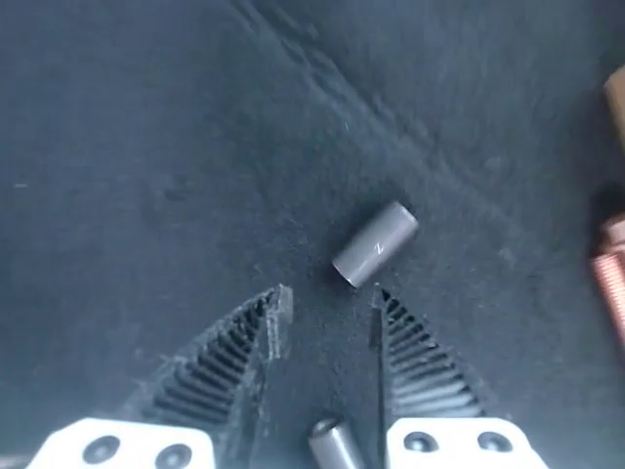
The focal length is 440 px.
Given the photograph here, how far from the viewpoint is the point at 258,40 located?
0.206 m

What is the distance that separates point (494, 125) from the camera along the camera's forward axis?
18.9 centimetres

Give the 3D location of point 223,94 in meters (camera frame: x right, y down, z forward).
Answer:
(-0.040, -0.062, 0.206)

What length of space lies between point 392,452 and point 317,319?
12.0cm

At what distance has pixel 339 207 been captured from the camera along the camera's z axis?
0.642 feet

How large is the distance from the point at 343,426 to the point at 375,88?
0.145 metres

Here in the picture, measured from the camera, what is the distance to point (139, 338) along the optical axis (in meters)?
0.206

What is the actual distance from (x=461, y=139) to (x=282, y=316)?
11.5cm

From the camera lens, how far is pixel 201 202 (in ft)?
0.672

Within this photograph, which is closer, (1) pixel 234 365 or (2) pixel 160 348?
(1) pixel 234 365

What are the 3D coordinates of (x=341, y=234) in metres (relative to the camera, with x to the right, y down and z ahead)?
(0.014, 0.003, 0.195)

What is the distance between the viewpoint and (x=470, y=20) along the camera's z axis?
0.193m

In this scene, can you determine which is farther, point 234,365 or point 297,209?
point 297,209

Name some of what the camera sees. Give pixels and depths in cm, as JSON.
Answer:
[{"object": "short dark sleeve", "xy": [376, 245], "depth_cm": 17.7}, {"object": "copper bolt", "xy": [610, 278], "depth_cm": 17.6}]

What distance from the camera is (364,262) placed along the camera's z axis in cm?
17.7

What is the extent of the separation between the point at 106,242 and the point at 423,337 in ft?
0.531

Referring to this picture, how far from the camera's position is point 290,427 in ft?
0.637

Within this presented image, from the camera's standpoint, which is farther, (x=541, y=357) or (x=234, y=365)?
(x=541, y=357)
